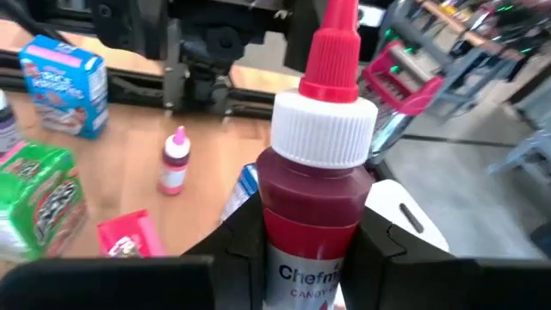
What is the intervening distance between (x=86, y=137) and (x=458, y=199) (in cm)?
253.8

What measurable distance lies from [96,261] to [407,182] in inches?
91.54

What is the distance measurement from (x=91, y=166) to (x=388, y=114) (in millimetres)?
455

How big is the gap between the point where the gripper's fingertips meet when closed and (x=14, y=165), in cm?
25.2

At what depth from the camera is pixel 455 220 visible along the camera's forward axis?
202.0cm

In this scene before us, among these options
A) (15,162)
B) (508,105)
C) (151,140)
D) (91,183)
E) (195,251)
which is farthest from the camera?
(508,105)

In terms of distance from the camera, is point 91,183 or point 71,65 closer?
point 71,65

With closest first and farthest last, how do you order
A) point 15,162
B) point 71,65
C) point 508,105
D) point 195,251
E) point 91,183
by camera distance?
point 195,251 < point 15,162 < point 71,65 < point 91,183 < point 508,105

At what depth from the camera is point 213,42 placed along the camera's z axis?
0.516 ft

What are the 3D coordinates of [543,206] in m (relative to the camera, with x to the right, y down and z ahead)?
(2.515, 0.494, 2.592)

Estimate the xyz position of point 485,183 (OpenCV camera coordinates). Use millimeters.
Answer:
(1945, 280, 2545)

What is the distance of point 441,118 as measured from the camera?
317.9 cm

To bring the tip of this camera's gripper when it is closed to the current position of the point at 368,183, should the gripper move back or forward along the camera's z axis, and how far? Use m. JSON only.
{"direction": "back", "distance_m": 0.035}

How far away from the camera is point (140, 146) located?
0.437m

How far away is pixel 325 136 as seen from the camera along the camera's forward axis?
0.212ft

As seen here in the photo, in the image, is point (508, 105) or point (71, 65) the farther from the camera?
point (508, 105)

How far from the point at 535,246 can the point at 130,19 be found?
3.024 metres

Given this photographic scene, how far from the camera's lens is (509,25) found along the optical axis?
2.861 m

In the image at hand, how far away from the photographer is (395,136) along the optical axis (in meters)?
0.490

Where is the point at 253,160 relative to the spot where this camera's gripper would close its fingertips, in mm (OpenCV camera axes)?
(-48, -6, 397)

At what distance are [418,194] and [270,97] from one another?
1850mm

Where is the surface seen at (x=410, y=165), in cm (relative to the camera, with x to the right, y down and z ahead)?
(111.4, 10.1, 228.2)

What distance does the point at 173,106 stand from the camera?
49.2 cm

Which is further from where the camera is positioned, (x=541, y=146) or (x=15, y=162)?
(x=541, y=146)

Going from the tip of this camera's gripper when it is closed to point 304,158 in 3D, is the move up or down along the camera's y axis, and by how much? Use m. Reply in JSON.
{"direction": "up", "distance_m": 0.017}

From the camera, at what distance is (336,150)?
66mm

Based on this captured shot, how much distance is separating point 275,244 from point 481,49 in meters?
3.563
